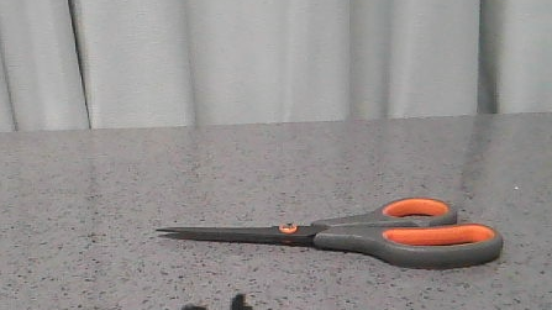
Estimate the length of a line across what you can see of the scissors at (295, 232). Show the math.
Actual span: about 19.9 cm
Edge pixels: (164, 232), (497, 232)
Span in pixels = 497 - 164 = 333 px
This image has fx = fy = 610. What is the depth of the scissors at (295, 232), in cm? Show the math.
Depth = focal length * actual span / span in pixels = 610 * 19.9 / 333 = 36.5 cm
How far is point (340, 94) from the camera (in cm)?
61.7
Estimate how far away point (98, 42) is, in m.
0.58
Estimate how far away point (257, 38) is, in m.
0.61
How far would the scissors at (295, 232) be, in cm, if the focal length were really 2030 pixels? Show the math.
Depth = focal length * actual span / span in pixels = 2030 * 19.9 / 333 = 121.3 cm
